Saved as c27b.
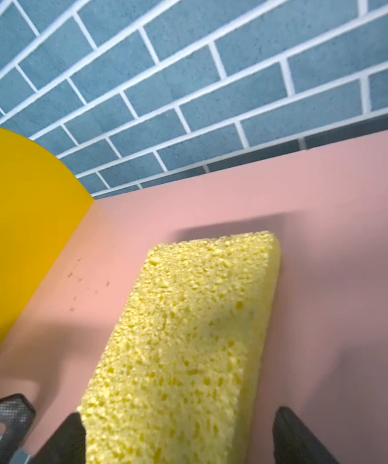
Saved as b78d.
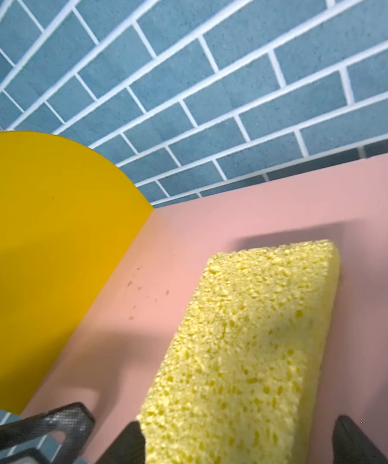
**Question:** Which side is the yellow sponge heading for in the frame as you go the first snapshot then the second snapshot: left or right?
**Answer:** Right

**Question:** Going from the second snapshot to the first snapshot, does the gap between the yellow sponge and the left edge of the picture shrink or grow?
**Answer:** Shrink

